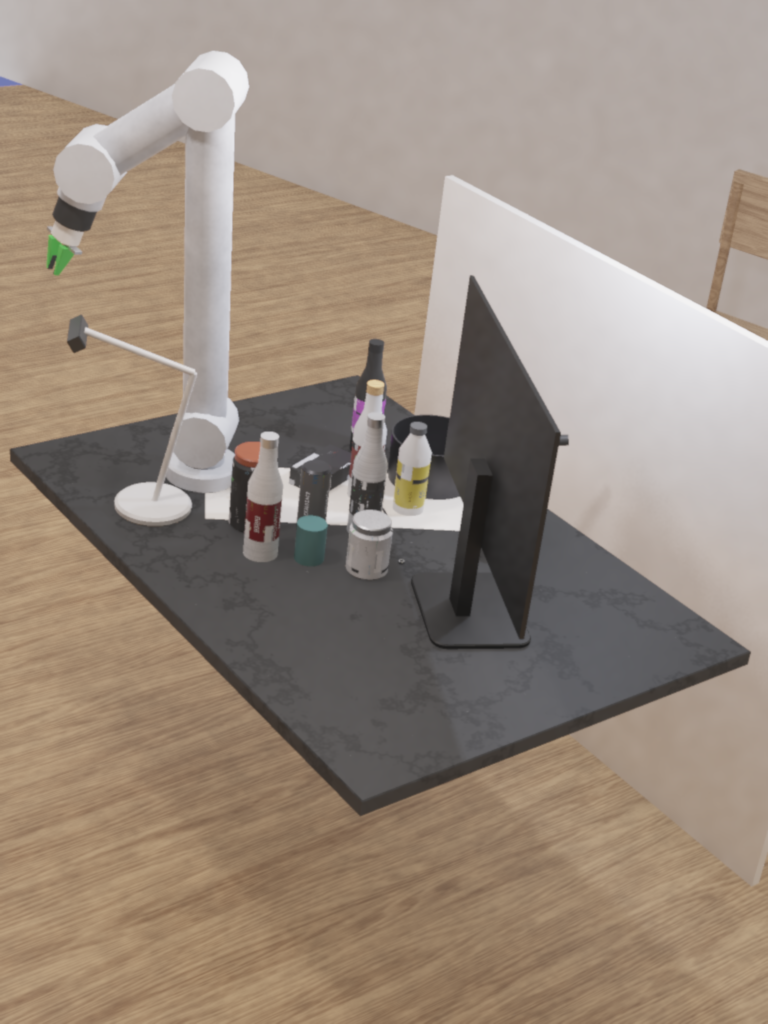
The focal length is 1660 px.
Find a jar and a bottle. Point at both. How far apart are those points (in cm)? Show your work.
Jar: at (369, 545), depth: about 281.0 cm
Bottle: at (412, 472), depth: about 301.3 cm
Difference in the image plane: about 15.0 cm
Depth difference = 301.3 - 281.0 = 20.3 cm
Total distance = sqrt(difference in the image plane^2 + depth difference^2) = sqrt(15.0^2 + 20.3^2) = 25.2 cm
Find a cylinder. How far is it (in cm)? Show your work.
Position in the image: (310, 541)
Edge pixels: (308, 565), (313, 516)
Size in pixels = sqrt((313 - 308)^2 + (565 - 516)^2) = 49 px
True size: about 8.5 cm
Depth = focal length * true size / size in pixels = 1660 * 8.5 / 49 = 288.0 cm
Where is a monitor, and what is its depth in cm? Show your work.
Position in the image: (492, 490)
Edge pixels: (465, 648), (510, 341)
Size in pixels = sqrt((510 - 465)^2 + (648 - 341)^2) = 310 px
True size: about 51.0 cm
Depth = focal length * true size / size in pixels = 1660 * 51.0 / 310 = 273.1 cm
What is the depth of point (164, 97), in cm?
274.2
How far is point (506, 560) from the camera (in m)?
2.560
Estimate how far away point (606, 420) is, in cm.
322.4
